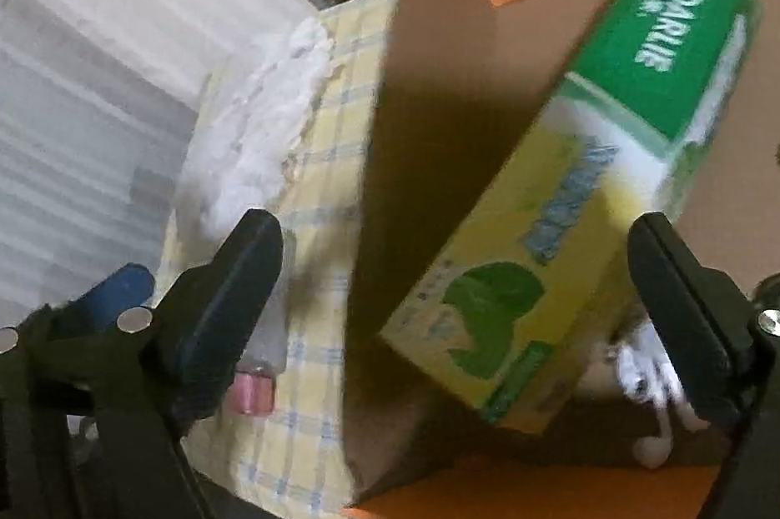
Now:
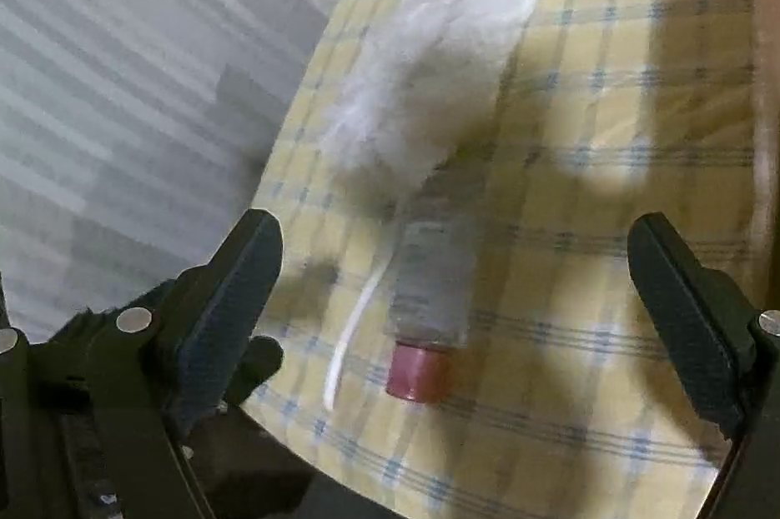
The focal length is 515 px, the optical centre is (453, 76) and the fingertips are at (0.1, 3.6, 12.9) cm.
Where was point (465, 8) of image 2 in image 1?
[256, 106]
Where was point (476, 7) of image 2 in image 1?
[263, 104]
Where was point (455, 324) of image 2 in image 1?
[275, 354]
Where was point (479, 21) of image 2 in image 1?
[265, 115]
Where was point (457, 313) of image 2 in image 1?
[276, 346]
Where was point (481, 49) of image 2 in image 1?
[268, 138]
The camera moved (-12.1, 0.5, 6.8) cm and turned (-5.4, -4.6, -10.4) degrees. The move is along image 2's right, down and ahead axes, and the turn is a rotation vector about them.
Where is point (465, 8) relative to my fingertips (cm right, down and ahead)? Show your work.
In image 1: (256, 106)
Lens distortion: too large to triangulate
Depth by eye ≈ 29.5 cm
Right of the camera = (x − centre x) × depth ÷ focal length = (465 − 453) × 29.5 ÷ 515 = 0.7 cm
Down from the camera = (y − centre y) × depth ÷ focal length = (8 − 76) × 29.5 ÷ 515 = -3.9 cm
Offset = (right, down, depth) − fingertips = (0.7, -3.9, 29.5) − (0.1, 3.6, 12.9) = (0.6, -7.5, 16.6) cm
Between the fingers? no
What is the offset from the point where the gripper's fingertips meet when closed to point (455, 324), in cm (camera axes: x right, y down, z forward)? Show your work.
In image 1: (275, 354)
Lens distortion: too large to triangulate
Depth by eye ≈ 22.5 cm
Right of the camera ≈ 0.1 cm
Down from the camera ≈ 11.8 cm
Offset = (right, down, depth) − fingertips = (0.1, 11.8, 22.5) − (0.1, 3.6, 12.9) = (0.0, 8.2, 9.6) cm
Between the fingers? no
